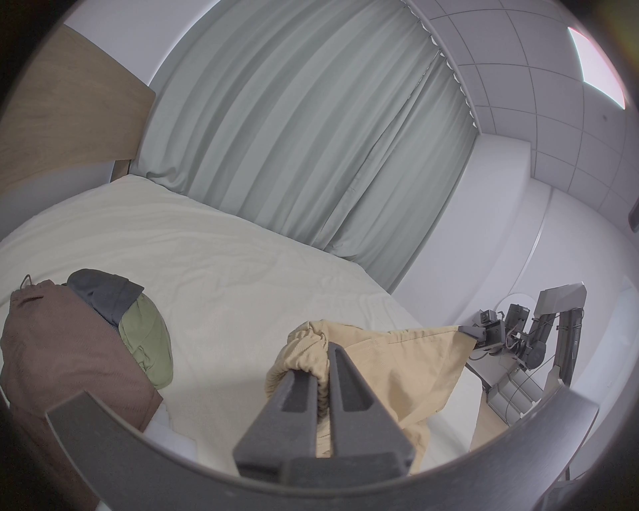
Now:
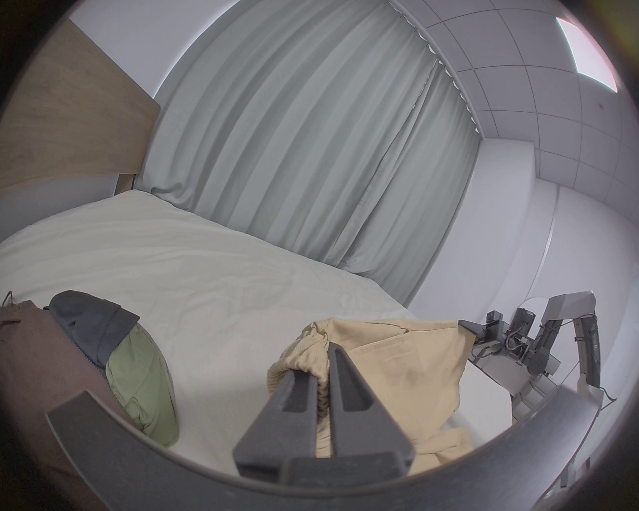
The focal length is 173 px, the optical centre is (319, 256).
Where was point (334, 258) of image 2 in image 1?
[322, 242]
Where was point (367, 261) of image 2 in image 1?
[353, 246]
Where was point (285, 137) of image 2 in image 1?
[276, 124]
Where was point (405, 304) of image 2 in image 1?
[390, 290]
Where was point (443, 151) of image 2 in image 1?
[436, 143]
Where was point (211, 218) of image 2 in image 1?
[204, 201]
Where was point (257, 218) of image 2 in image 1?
[248, 201]
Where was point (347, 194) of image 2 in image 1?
[336, 180]
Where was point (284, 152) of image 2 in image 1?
[275, 138]
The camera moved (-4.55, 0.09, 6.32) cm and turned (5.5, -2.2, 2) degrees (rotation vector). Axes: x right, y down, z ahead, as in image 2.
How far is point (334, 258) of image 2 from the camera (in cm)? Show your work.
Match in image 1: (322, 242)
Lens distortion: small
Without the rotation = (322, 242) rotated by (-5.5, 2.2, -2) degrees = (328, 258)
Shift in x = 328 - 334 = -6 px, too small to triangulate
Depth by eye ≈ 137.6 cm
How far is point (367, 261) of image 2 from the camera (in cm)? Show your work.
Match in image 1: (353, 246)
Lens distortion: small
Without the rotation = (353, 246) rotated by (-5.5, 2.2, -2) degrees = (360, 261)
Shift in x = 360 - 367 = -7 px, too small to triangulate
Depth by eye ≈ 149.2 cm
